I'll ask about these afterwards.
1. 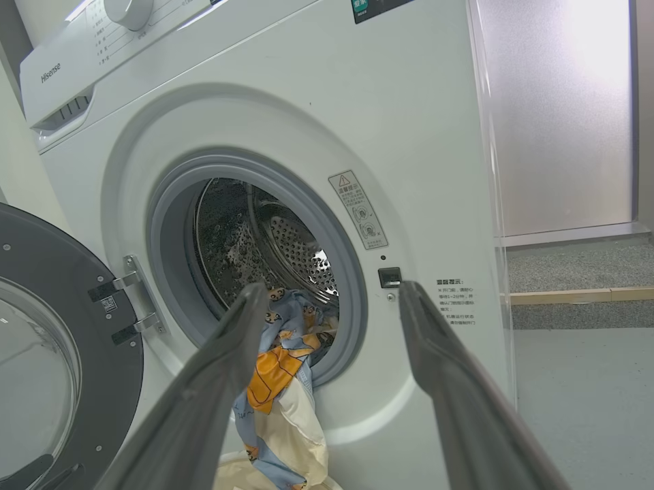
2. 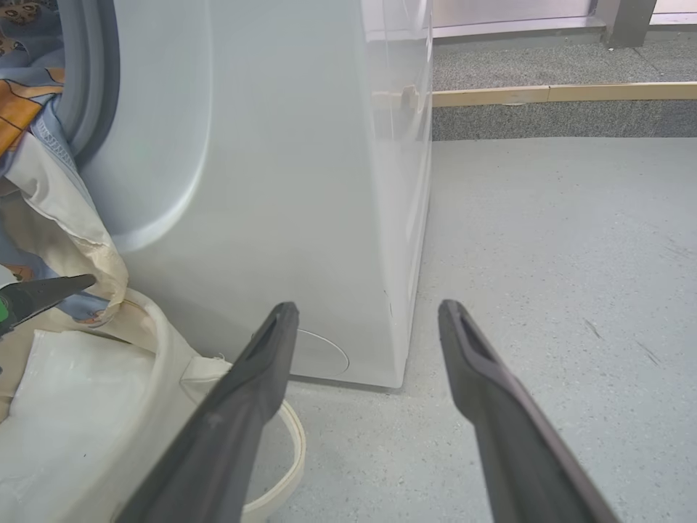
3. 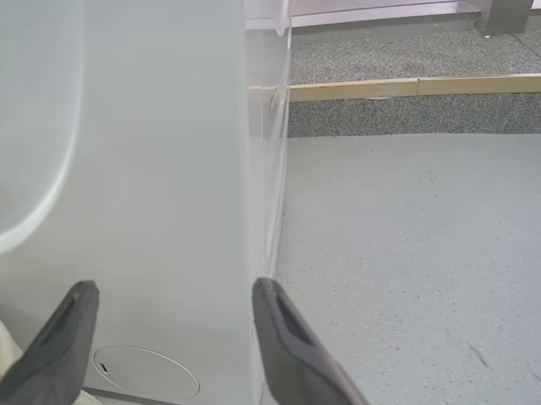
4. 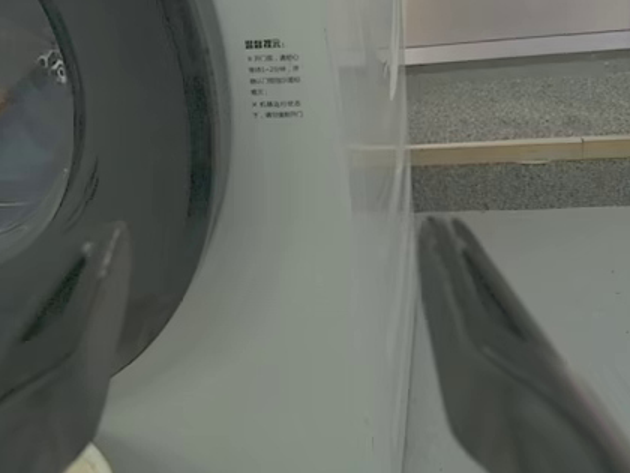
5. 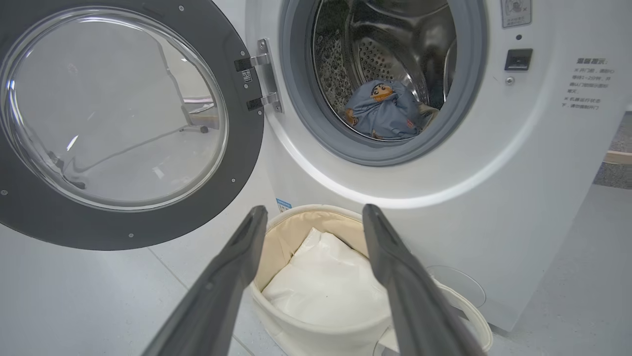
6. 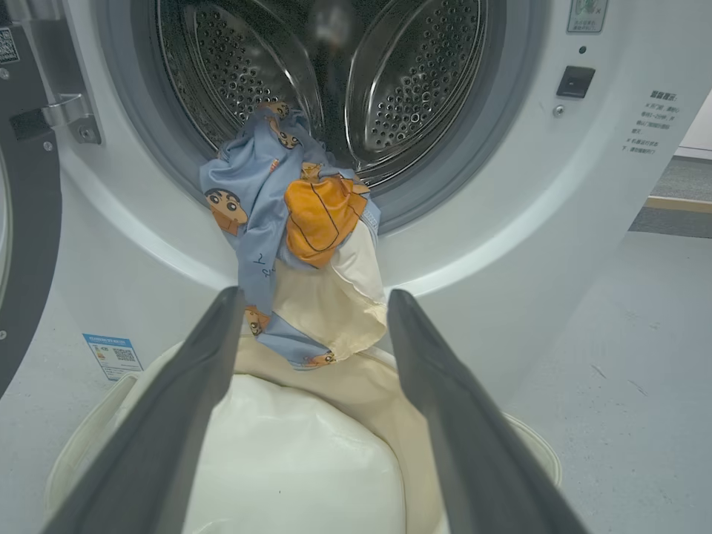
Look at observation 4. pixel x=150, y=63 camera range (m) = 0.375
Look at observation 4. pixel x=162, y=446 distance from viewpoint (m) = 0.572
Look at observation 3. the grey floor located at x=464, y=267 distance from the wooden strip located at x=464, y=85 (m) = 0.390
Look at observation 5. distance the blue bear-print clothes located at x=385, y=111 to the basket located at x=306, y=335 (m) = 0.403
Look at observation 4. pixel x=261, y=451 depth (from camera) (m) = 0.555
